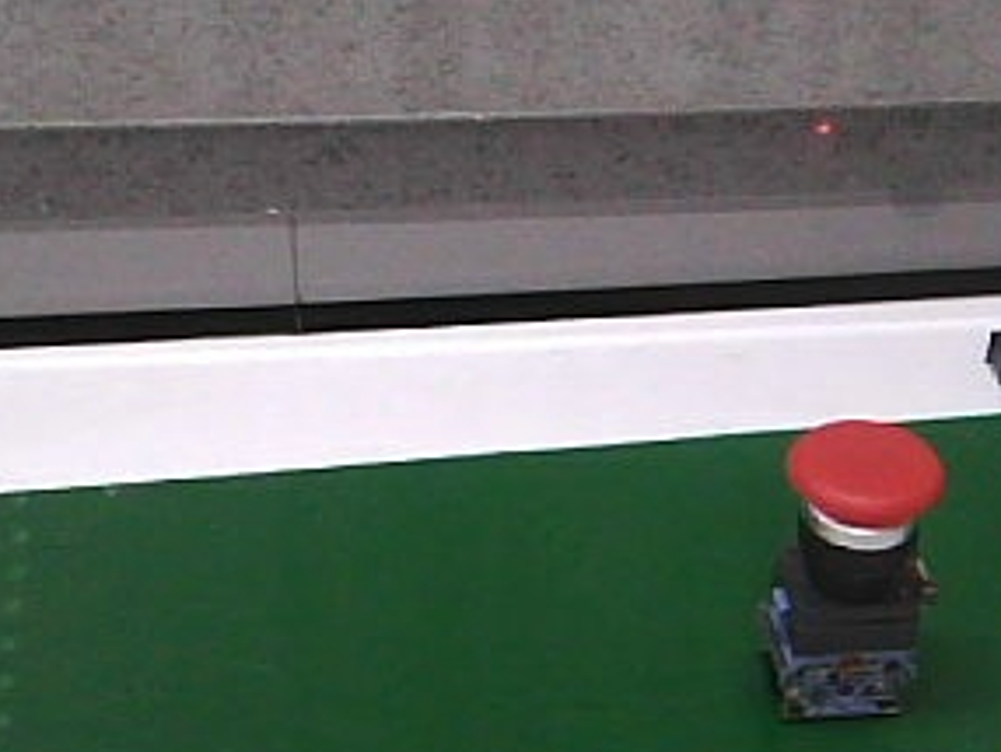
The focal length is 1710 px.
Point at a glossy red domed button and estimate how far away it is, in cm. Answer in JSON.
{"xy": [862, 470], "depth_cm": 42.2}
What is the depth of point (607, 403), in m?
0.67
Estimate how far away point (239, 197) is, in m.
0.66
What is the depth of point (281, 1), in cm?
70.8
